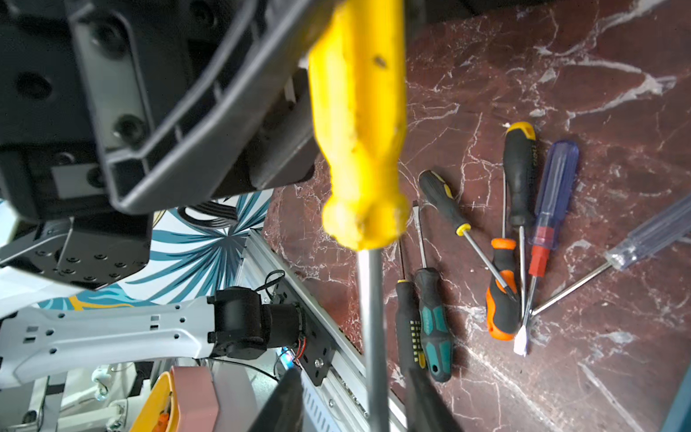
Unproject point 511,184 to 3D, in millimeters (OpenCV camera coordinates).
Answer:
(145, -26, 260)

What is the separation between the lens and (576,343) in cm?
22.4

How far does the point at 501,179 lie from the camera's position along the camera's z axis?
0.286m

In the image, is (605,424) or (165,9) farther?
(605,424)

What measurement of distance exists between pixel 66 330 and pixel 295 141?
1.252 ft

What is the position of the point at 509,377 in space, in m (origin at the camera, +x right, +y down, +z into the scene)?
(0.142, 0.130, 0.257)

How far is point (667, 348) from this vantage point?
0.189 meters

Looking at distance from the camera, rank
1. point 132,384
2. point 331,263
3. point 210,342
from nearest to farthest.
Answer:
point 210,342, point 331,263, point 132,384

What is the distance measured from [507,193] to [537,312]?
4.00 inches

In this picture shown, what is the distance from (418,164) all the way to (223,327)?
0.321 meters

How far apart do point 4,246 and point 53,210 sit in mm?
163

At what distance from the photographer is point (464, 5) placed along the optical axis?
316 mm

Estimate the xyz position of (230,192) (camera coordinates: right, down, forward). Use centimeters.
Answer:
(-4.0, -0.8, 10.6)

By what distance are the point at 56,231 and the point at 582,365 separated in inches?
14.14

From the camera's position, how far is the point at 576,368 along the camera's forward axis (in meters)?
0.222

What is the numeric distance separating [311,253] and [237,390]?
1.160ft

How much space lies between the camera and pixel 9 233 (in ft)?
0.635

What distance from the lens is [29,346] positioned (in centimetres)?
29.8

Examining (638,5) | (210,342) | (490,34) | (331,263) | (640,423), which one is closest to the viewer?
(640,423)

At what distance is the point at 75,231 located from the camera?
16.1cm

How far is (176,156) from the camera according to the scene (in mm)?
67

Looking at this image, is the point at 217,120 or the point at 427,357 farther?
the point at 427,357

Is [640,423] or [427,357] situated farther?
[427,357]
